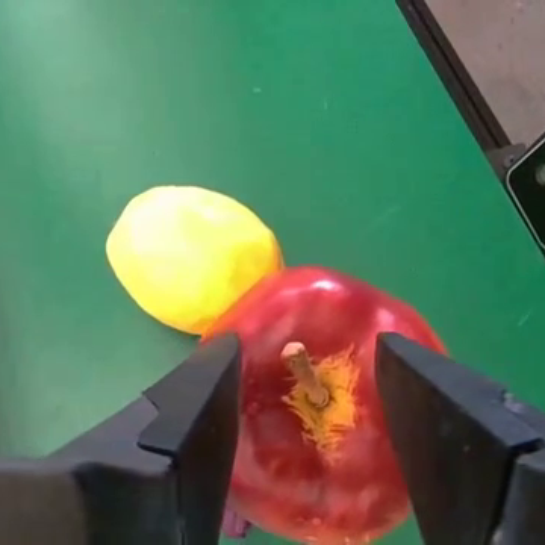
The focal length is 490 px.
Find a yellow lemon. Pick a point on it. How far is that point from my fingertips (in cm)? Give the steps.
Where the fingertips would meet: at (311, 363), depth ≈ 11.0 cm
Yellow lemon: at (193, 247), depth ≈ 16.7 cm
Ahead = object depth − fingertip depth = 16.7 − 11.0 = 5.7 cm
Right of the fingertips ≈ -3.5 cm
Down from the fingertips ≈ -2.9 cm
Distance = √(ahead² + right² + down²) = √(5.7² + (-3.5)² + (-2.9)²) = 7.3 cm
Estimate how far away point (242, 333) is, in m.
0.126
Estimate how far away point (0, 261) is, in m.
0.213
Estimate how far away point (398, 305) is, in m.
0.131
